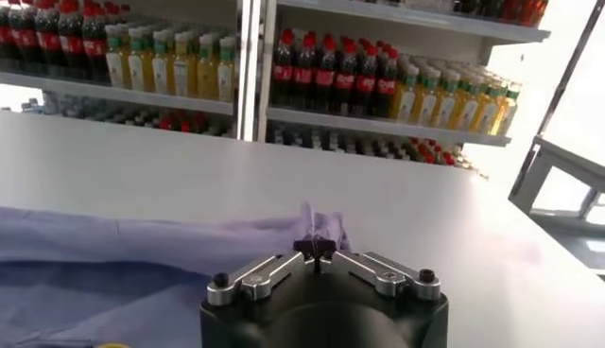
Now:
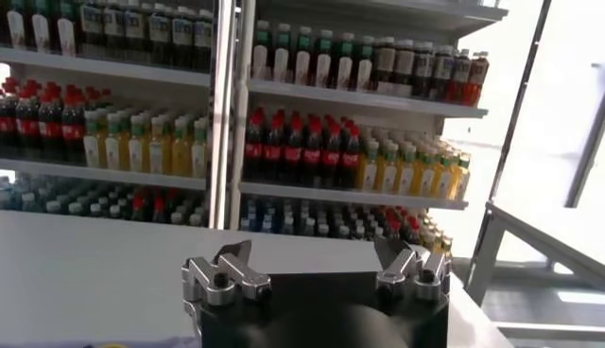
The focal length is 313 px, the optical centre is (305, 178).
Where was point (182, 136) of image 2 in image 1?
[208, 56]
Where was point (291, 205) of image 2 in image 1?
[319, 136]
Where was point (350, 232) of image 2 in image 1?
hidden
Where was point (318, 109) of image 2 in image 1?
[350, 29]
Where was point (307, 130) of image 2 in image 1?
[340, 54]
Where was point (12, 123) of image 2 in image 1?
[33, 36]
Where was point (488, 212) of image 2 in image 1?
[534, 147]
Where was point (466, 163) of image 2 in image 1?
[515, 94]
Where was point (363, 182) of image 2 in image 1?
[398, 111]
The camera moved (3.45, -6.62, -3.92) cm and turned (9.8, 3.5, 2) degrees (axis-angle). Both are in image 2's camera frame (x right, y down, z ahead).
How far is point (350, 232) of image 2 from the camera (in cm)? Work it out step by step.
Match in image 1: hidden, so can't triangulate
Depth by eye ≈ 122.1 cm
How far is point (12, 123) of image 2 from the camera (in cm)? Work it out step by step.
Match in image 1: (33, 36)
Lens distortion: small
Corrected for the turn = (33, 36) rotated by (-9.8, -3.5, -2) degrees = (11, 100)
Disparity in y = 100 − 123 = -23 px
Pixels from centre = 100 − 178 = -78 px
Depth = (focal length × move down − pixels from centre × move ahead) / disparity = (313 × (-6.62) − (-78) × (-3.92)) / (-23) = (-2072.06 − 305.76) / (-23) = -2377.82 / (-23) = 103.4 cm
